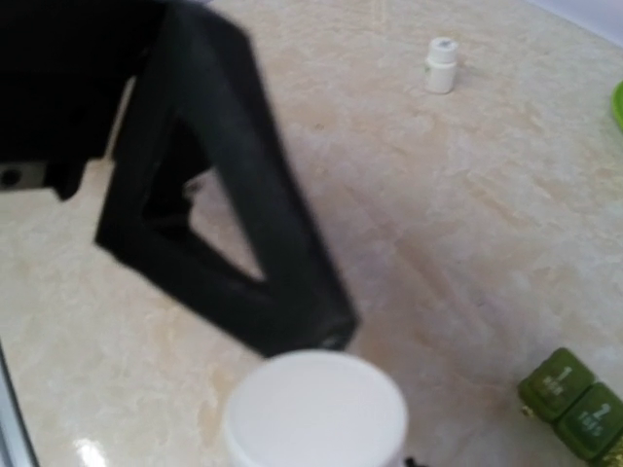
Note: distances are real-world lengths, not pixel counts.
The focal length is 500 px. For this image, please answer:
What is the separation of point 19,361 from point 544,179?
1.424ft

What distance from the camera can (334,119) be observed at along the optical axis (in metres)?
0.459

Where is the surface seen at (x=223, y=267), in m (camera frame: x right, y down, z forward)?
(-0.018, 0.007, 0.107)

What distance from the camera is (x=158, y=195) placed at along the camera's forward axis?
0.115 m

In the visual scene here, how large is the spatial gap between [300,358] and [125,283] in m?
0.310

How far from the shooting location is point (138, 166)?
0.112 meters

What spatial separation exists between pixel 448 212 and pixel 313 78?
8.69 inches

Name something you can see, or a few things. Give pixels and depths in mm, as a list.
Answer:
- dark green pill box [574, 410]: 248 mm
- small white-capped bottle [313, 410]: 70 mm

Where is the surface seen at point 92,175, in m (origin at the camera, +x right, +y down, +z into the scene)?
(-0.199, -0.054, 0.440)

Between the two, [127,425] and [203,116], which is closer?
[203,116]

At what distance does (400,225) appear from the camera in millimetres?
373

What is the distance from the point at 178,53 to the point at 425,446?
9.92 inches

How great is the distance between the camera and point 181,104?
101 mm

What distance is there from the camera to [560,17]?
1.849 ft

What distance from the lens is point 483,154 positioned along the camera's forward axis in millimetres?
415

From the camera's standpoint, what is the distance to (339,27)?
574mm

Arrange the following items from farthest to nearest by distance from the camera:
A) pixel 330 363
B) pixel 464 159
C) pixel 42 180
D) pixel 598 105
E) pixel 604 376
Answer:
1. pixel 598 105
2. pixel 464 159
3. pixel 604 376
4. pixel 42 180
5. pixel 330 363

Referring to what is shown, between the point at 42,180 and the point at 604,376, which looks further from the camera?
the point at 604,376
